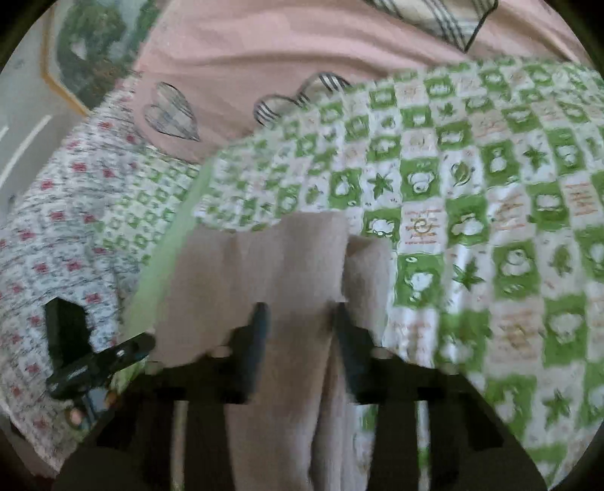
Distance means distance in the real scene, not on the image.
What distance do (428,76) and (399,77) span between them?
0.044 metres

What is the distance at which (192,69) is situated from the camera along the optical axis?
0.311 metres

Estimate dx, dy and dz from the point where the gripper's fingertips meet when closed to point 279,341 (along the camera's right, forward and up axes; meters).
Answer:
(-0.014, 0.008, -0.021)

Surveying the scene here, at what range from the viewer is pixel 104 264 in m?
0.496

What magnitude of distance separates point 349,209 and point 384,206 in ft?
0.118

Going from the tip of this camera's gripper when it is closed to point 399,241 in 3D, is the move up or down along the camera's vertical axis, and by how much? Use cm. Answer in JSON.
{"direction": "up", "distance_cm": 4.3}

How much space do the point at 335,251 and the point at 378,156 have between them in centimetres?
13.7

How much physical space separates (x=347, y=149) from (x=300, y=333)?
216 mm

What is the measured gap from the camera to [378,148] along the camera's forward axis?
227 millimetres

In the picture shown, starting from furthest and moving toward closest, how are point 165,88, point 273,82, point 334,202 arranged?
point 165,88
point 273,82
point 334,202

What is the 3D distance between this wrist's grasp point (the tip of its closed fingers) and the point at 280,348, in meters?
0.028

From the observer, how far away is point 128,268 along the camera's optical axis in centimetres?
56.4

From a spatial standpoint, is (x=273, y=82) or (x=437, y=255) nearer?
(x=437, y=255)

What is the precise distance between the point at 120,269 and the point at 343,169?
0.679 meters

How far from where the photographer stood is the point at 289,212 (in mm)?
271

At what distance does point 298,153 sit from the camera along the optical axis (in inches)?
12.34

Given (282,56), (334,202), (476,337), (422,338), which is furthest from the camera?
(282,56)

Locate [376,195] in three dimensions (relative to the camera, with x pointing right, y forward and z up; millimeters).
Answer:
(74, 211, 52)

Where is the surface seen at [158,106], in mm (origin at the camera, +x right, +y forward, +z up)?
(-358, 428, 363)

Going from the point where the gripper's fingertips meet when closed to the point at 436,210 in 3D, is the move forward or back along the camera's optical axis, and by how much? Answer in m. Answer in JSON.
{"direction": "forward", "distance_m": 0.043}

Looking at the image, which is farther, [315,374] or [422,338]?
[422,338]

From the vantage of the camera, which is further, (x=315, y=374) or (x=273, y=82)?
(x=273, y=82)

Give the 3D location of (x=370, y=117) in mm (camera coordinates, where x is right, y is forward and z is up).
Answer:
(90, 253, 169)

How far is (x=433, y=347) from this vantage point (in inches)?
5.10

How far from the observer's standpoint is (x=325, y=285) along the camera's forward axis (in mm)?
139

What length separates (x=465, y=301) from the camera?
0.130 metres

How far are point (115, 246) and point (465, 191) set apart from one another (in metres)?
0.771
